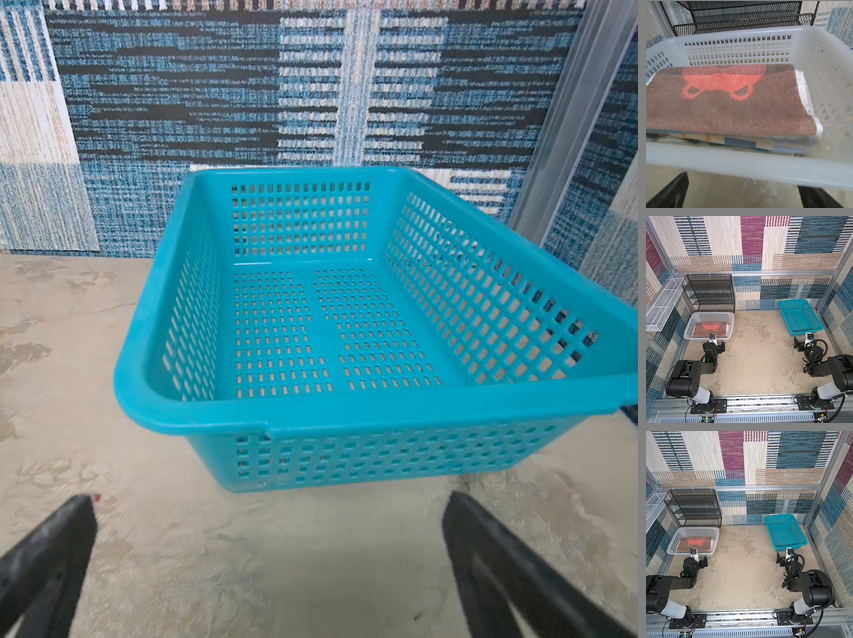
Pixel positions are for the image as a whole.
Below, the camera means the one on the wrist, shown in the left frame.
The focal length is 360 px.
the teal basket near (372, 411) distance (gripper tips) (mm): 59
